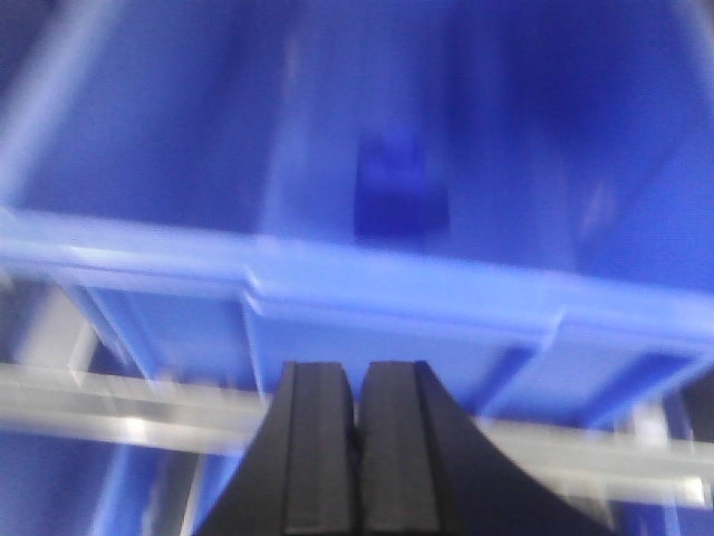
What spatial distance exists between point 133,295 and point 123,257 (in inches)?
1.76

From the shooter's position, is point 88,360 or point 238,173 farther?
point 238,173

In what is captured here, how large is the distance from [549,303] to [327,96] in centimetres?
35.3

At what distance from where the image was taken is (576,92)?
0.480m

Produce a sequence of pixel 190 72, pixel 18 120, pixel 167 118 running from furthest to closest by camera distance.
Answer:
pixel 190 72 → pixel 167 118 → pixel 18 120

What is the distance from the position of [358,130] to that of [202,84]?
5.43 inches

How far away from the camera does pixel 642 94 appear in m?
0.375

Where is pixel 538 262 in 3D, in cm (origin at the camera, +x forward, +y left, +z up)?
(43.0, -14.0, -1.0)

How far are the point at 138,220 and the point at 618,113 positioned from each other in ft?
1.109

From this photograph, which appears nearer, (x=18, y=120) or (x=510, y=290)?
(x=510, y=290)

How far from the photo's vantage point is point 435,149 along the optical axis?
49.3 cm

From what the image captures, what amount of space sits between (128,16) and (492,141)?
319 mm

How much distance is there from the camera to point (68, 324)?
1.151 feet

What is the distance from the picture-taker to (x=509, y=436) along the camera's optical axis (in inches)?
13.25

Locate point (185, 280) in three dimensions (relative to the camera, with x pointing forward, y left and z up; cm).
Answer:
(21.8, 6.8, -1.2)

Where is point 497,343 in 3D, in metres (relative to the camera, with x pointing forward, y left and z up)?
(0.256, -0.064, -0.043)

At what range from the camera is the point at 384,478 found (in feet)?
0.262

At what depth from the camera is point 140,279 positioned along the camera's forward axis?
8.65 inches

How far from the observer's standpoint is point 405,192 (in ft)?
1.223

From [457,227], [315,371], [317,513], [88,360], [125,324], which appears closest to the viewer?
[317,513]

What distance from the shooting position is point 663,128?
0.345 meters

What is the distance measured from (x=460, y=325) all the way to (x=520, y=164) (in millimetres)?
303

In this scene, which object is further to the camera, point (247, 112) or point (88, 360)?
point (247, 112)
